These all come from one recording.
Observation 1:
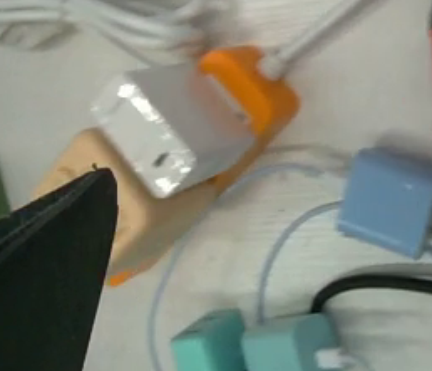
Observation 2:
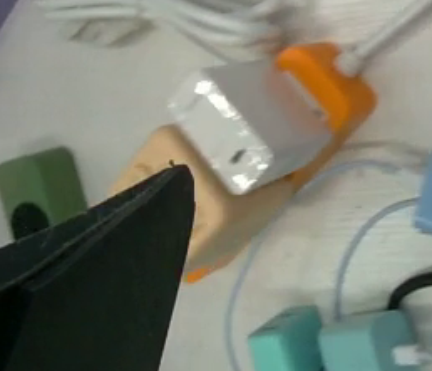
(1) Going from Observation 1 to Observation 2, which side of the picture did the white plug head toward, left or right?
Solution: Right
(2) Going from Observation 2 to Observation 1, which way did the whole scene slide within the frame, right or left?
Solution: Left
